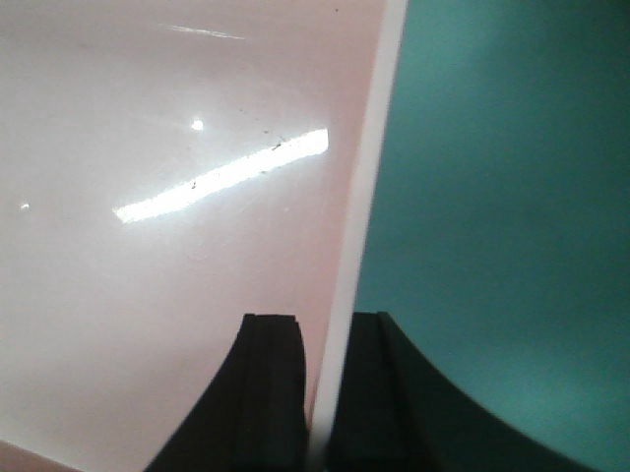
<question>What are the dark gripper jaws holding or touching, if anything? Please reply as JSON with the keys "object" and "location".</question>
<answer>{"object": "pale pink item with a smooth, shiny surface", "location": "its rim, between the two jaws"}</answer>
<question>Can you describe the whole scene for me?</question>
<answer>A glossy, pale pink object fills the left side of the view, with bright reflections on its surface and a pale rim running down the middle. To the right is a plain teal surface. Two dark gripper jaws reach up from the bottom, one on either side of the rim.</answer>
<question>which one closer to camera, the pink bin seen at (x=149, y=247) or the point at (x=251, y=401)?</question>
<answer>point at (x=251, y=401)</answer>
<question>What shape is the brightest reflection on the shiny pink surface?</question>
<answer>A long, narrow streak</answer>
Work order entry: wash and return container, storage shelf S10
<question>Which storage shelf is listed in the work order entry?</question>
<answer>Shelf S10</answer>
